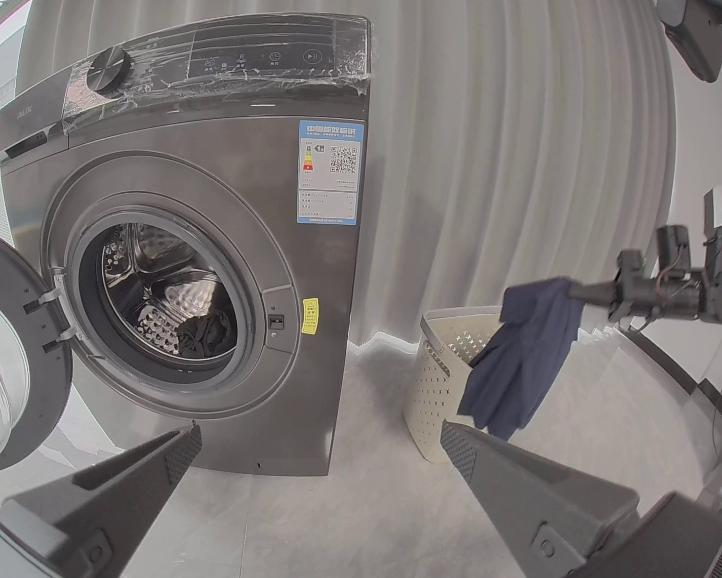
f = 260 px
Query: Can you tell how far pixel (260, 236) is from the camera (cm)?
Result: 28.0 centimeters
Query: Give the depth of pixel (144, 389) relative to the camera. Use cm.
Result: 35.2 centimeters
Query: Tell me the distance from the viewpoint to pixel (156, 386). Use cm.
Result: 35.1 centimeters
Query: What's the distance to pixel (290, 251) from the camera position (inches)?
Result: 11.4 inches
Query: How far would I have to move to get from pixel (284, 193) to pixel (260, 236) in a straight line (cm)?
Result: 5.8 centimeters
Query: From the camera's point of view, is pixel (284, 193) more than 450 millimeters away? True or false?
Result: False
